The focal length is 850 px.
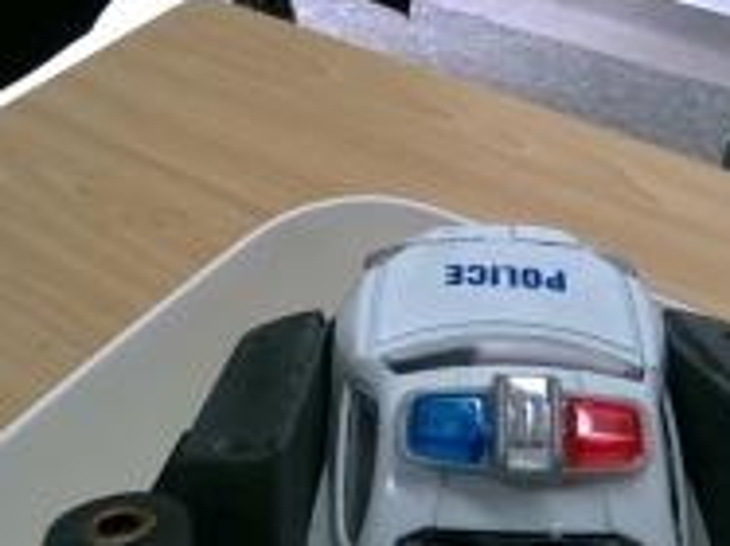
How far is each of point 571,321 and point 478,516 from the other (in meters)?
0.02

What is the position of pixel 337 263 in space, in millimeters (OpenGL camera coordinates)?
(-7, 2, -234)

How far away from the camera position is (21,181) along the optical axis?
488mm

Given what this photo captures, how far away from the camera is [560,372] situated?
8.1 cm

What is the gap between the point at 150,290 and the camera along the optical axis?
420 millimetres

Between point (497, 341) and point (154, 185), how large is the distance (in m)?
0.42

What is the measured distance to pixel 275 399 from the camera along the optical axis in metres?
0.08

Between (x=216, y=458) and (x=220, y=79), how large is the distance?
0.51 metres

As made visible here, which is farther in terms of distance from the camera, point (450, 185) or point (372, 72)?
point (372, 72)

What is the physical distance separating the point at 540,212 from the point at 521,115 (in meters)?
0.09

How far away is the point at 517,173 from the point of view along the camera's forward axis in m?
0.47

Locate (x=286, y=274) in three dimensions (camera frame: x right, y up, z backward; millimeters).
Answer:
(-20, -1, -227)

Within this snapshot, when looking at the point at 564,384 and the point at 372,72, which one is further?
the point at 372,72

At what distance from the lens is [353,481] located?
0.08m

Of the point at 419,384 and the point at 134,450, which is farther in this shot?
the point at 134,450

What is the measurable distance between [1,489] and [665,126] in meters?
1.60

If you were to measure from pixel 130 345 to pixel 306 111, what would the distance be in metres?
0.35

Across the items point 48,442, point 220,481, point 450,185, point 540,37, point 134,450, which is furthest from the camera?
point 540,37

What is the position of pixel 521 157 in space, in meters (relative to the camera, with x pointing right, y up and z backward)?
(0.089, 0.065, -0.482)

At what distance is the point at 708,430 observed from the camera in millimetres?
81

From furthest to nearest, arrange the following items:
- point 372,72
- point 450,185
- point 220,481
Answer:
1. point 372,72
2. point 450,185
3. point 220,481

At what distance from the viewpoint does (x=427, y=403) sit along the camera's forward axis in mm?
79

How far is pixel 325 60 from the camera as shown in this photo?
56.7cm
